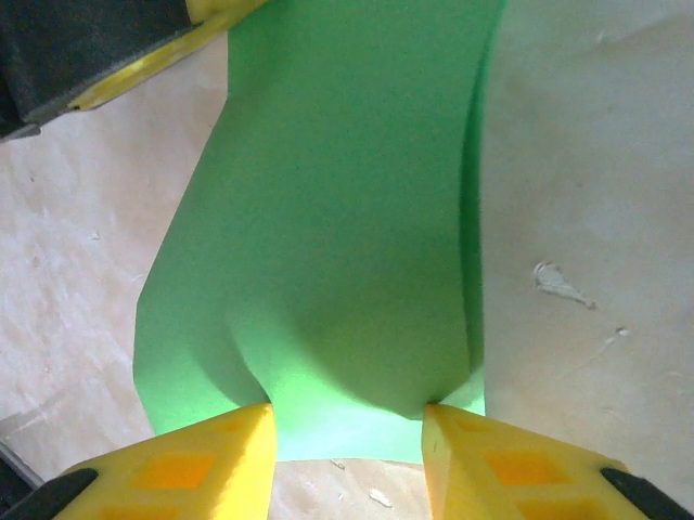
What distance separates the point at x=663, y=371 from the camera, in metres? approximately 0.081 m
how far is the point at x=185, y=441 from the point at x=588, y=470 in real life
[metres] approximately 0.065 m
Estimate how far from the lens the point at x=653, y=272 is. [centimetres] approximately 7.8 cm
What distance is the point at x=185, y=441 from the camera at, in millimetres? approximately 73 mm
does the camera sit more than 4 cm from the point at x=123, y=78 yes
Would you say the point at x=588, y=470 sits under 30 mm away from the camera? no
